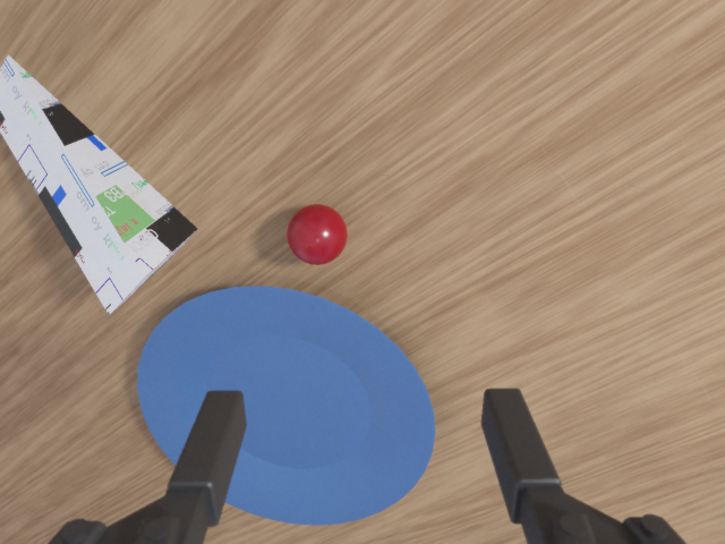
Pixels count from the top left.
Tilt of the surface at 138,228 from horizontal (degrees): 90 degrees
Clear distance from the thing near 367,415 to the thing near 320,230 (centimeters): 2.5 centimeters
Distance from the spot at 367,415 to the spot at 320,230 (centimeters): 17.2 centimeters
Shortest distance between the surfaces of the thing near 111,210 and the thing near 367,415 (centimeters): 2.8 centimeters
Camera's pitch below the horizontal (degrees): 61 degrees
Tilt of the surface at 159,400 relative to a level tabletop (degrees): 18 degrees
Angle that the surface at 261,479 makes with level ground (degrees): 18 degrees
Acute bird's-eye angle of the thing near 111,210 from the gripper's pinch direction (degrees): 46 degrees
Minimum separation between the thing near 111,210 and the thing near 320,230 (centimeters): 7.1 centimeters
